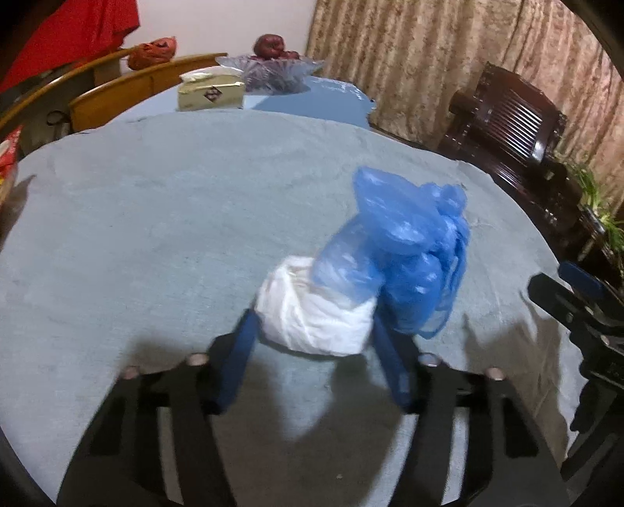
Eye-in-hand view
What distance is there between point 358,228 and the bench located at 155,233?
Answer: 15.2 cm
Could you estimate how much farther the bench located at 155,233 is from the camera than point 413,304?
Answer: 4.8 cm
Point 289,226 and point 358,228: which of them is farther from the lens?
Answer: point 289,226
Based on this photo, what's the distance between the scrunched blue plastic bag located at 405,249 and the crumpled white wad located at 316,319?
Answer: 4.8 cm
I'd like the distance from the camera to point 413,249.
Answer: 9.6 cm
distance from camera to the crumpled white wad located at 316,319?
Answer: 10.1 cm
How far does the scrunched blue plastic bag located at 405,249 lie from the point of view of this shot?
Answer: 9.5 cm
